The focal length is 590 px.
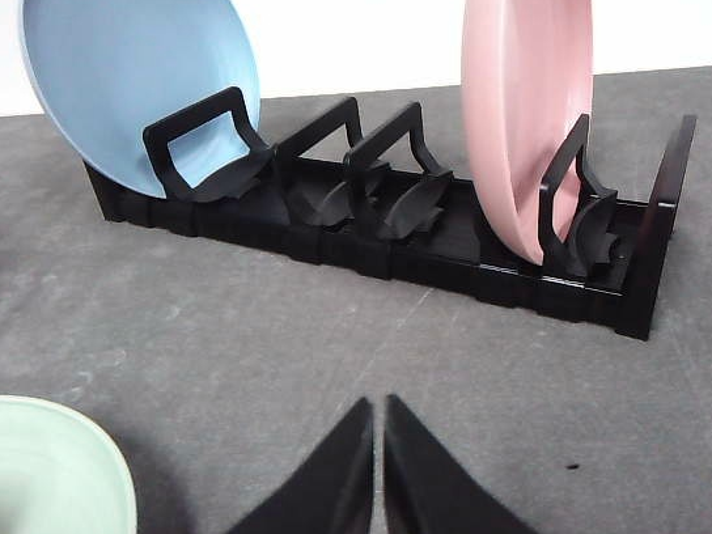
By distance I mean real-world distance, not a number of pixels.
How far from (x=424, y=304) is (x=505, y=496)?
0.440 feet

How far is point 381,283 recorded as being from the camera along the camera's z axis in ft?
1.22

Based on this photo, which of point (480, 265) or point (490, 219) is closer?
point (490, 219)

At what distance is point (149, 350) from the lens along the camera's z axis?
1.106ft

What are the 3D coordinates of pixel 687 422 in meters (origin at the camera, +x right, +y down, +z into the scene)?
(0.146, 0.068, 0.257)

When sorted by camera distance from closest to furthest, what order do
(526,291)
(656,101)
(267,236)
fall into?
(526,291)
(267,236)
(656,101)

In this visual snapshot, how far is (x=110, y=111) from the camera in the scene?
0.44 meters

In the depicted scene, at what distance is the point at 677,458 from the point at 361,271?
20.4cm

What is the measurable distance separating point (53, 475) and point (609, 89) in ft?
2.02

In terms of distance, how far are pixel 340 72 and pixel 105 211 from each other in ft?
1.13

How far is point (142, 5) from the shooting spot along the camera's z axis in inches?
18.17

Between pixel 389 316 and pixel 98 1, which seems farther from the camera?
pixel 98 1

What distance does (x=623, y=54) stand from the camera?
2.175 feet

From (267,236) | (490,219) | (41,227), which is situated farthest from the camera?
(41,227)

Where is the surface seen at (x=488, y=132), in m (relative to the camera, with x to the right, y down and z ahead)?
(0.058, -0.059, 0.257)

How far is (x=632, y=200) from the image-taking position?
1.406 feet

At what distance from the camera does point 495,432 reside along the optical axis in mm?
263

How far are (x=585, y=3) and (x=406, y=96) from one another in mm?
316

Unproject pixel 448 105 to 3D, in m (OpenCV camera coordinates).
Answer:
(0.100, -0.176, 0.643)

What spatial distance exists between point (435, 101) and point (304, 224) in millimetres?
335

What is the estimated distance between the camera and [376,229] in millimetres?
372

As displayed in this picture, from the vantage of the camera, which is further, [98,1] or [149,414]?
[98,1]

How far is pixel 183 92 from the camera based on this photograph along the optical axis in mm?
492
